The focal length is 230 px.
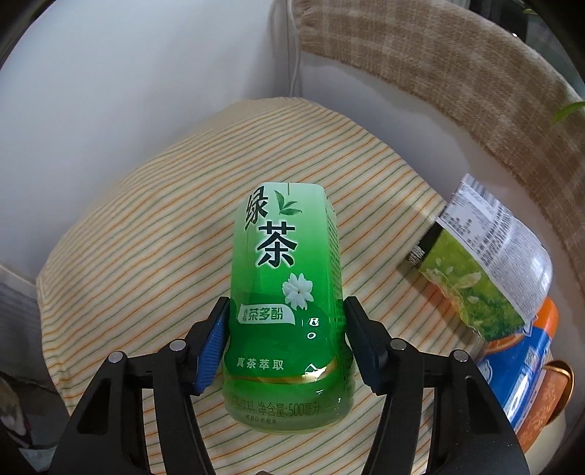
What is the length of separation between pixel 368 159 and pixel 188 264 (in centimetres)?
19.1

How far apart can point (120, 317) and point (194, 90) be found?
0.946ft

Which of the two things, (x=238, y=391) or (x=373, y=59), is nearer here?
(x=238, y=391)

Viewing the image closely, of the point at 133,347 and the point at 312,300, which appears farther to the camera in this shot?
the point at 133,347

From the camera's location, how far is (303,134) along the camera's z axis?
221 millimetres

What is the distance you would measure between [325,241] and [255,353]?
0.056 meters

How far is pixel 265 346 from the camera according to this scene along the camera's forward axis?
3.12 inches

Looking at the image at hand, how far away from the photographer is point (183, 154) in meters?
0.214

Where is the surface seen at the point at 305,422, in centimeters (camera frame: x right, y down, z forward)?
(0.7, 7.0, 6.7)

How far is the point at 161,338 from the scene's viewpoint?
131 mm

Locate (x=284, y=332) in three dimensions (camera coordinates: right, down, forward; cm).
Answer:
(-0.1, 3.4, 8.1)

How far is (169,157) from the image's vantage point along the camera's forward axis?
8.38 inches

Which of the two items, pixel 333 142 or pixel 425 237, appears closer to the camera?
pixel 425 237

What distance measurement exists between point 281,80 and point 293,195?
0.318 metres

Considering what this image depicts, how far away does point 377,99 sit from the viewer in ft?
0.721

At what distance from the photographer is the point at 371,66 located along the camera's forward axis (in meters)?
0.189

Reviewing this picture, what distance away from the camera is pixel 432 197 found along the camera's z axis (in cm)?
18.4
